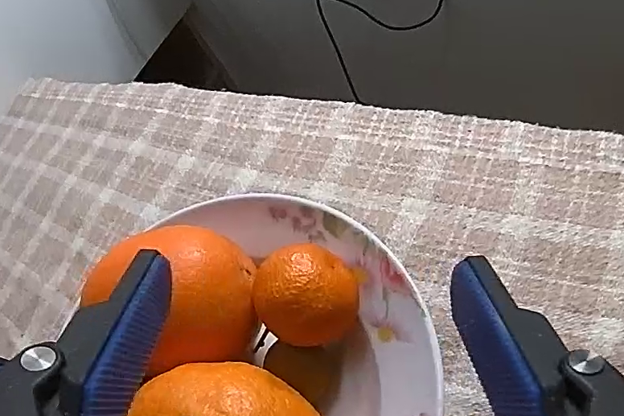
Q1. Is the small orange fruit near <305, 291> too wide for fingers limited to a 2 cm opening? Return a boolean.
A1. True

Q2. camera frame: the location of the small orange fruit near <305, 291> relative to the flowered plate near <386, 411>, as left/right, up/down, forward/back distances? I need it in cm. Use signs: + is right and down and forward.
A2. [-2.7, -4.3, 0.9]

